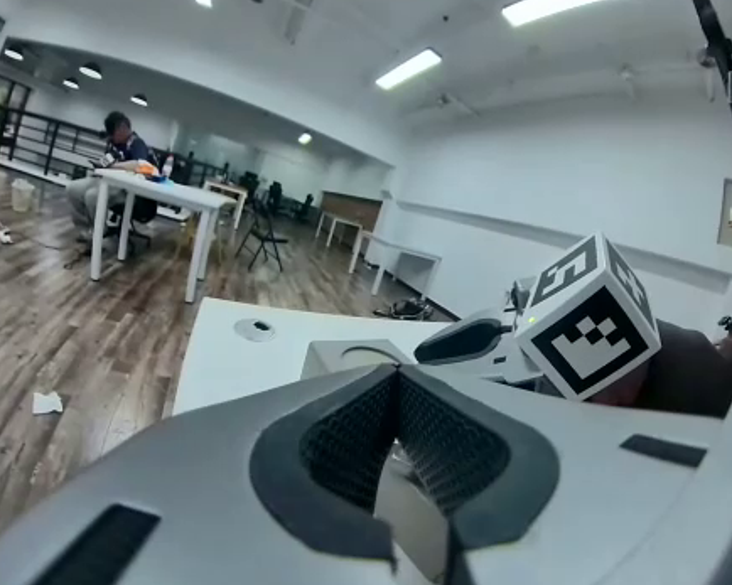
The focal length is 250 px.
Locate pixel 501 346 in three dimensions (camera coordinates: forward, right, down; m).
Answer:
(0.184, 0.103, 0.045)

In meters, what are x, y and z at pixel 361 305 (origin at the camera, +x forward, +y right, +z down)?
(2.929, -0.048, 0.154)

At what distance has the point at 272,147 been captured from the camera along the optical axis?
4.826 metres

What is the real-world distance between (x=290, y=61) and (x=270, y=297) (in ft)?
12.268

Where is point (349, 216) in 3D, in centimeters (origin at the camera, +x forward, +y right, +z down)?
(583.9, -39.8, -178.0)

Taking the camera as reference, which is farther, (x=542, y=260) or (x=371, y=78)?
(x=371, y=78)

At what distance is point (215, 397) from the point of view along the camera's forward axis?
0.249 m

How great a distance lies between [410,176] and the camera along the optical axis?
171.42 inches

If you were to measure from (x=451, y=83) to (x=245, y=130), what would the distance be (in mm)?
4168

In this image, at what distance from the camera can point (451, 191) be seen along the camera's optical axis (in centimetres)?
346.9

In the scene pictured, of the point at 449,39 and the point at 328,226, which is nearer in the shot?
the point at 449,39

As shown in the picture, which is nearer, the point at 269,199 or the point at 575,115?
the point at 575,115

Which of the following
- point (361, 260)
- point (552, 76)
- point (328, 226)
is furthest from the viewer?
point (328, 226)

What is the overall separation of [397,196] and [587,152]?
11.096ft

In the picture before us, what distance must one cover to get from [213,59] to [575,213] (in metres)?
5.249

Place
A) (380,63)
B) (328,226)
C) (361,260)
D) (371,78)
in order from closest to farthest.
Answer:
(380,63) → (371,78) → (361,260) → (328,226)

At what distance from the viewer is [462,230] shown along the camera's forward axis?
334.3 centimetres

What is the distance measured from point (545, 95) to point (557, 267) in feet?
11.474

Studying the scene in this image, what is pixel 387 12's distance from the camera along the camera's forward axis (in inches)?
73.48

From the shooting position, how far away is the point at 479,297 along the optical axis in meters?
3.058

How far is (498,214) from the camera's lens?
9.082 feet

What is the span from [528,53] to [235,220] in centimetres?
517.2

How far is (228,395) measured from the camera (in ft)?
0.849
